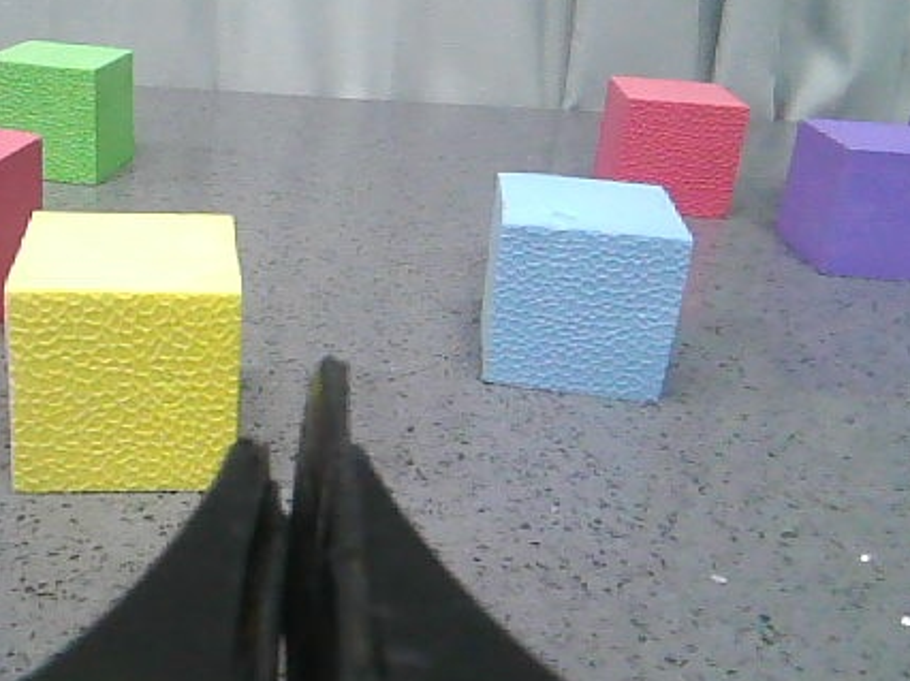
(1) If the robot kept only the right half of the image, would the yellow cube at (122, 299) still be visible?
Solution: No
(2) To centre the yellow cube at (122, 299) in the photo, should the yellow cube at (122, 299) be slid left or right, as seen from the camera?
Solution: Right
